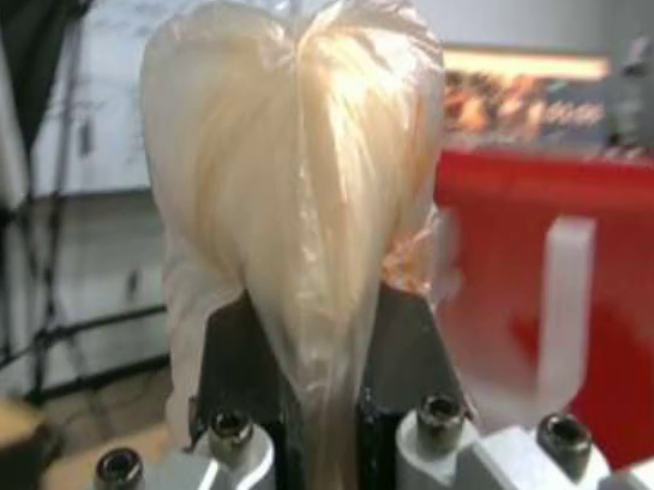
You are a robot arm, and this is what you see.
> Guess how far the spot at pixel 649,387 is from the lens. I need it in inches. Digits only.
16.4
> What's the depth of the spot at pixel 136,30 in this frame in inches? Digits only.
92.5
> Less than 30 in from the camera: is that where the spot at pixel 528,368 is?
yes
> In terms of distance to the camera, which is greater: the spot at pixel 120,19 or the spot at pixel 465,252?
spot at pixel 120,19
